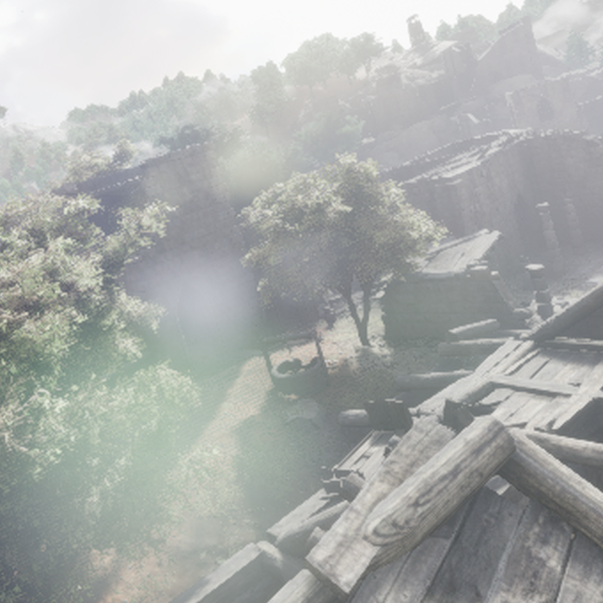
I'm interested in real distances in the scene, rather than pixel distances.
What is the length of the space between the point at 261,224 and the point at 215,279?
163 inches

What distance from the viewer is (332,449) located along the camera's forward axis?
57.2 ft

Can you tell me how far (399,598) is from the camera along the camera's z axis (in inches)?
186

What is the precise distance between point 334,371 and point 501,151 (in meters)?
19.9

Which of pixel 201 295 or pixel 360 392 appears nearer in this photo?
pixel 360 392

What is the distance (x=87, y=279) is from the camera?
45.4 ft

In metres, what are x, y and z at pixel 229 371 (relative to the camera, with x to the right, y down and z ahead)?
(-3.10, 2.76, 23.75)

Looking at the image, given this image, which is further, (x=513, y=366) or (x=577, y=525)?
(x=513, y=366)

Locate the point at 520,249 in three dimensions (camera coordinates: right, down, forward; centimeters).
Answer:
(1303, -345, 3654)

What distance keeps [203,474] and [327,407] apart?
9.15m

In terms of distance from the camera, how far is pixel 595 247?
36.1m

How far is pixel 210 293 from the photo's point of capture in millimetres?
26185

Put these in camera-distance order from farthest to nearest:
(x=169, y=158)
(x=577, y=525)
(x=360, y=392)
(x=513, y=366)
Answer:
(x=169, y=158) > (x=360, y=392) > (x=513, y=366) > (x=577, y=525)

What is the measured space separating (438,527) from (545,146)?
36403mm

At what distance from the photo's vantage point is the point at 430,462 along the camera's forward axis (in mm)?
5663

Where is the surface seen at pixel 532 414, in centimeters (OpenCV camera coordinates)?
(463, 219, 1288)

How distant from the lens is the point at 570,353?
49.9 ft

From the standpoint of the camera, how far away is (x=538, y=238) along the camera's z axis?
125 ft

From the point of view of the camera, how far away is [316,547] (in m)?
4.78

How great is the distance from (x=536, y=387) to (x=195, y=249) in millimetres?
16126

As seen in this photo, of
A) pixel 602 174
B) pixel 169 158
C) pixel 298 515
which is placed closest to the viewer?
pixel 298 515

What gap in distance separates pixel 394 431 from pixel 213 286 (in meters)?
15.4

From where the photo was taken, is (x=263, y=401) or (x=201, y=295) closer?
(x=263, y=401)
